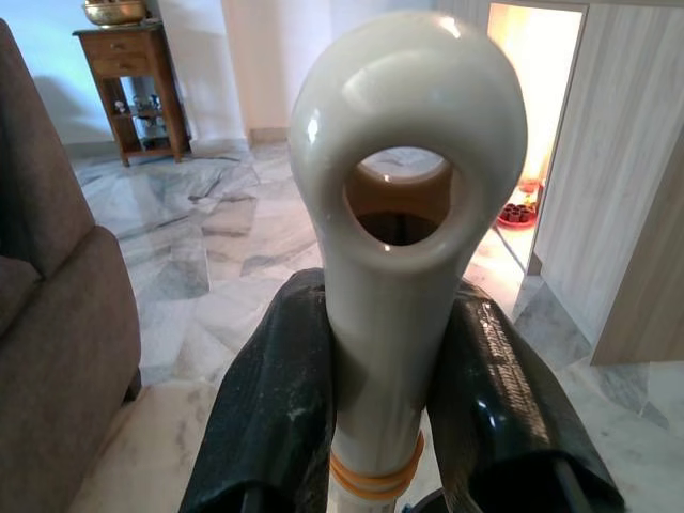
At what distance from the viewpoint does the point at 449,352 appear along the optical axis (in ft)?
0.248

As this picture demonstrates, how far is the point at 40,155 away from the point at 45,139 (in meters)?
0.034

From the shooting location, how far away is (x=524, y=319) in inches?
46.75

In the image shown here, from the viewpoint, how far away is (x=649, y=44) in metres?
0.805

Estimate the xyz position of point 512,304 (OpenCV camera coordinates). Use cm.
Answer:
(47.7, 14.6, 124.1)

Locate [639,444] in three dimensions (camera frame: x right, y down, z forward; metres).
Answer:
(0.588, 0.383, 0.866)

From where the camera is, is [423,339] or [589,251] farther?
[589,251]

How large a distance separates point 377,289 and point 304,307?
0.056 feet

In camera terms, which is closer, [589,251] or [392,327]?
[392,327]

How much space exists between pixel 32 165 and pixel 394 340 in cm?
92.9

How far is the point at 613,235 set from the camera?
92.5 cm

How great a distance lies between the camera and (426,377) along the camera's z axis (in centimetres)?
8.0

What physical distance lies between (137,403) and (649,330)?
1.182 m

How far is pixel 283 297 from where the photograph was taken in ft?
0.267

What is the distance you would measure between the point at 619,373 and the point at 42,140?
4.289 feet

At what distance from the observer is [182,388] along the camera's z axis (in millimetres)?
1048

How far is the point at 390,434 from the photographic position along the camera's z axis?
0.287ft

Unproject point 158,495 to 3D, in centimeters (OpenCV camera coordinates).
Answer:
(-35.7, 46.6, 83.2)

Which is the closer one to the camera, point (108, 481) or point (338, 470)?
point (338, 470)

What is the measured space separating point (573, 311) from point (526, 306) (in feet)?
0.444

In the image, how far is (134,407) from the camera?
1006 mm

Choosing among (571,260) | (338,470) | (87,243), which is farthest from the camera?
(571,260)

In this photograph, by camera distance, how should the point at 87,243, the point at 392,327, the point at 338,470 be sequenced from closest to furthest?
1. the point at 392,327
2. the point at 338,470
3. the point at 87,243
